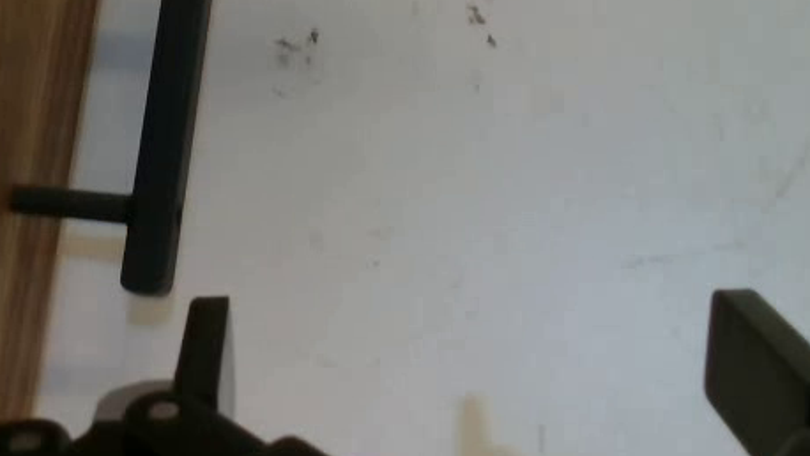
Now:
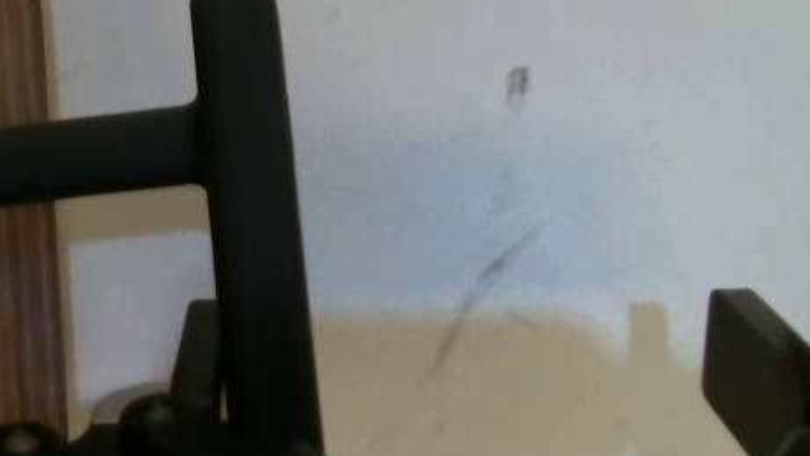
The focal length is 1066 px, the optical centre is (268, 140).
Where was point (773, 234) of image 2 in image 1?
out of view
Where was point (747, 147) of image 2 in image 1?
out of view
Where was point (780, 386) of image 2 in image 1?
on the gripper
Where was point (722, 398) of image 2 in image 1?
on the gripper
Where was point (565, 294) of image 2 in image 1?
out of view
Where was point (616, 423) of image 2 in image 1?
out of view
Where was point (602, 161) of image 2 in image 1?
out of view
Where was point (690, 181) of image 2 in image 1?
out of view
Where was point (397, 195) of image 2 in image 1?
out of view
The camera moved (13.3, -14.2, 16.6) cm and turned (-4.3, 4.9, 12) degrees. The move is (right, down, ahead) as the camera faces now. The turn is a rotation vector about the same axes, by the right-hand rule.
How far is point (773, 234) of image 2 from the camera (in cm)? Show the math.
Same point in image 1: out of view, so can't triangulate
Depth by eye ≈ 23.1 cm
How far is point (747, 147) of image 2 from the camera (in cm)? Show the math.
Same point in image 1: out of view, so can't triangulate
Depth by eye ≈ 23.4 cm
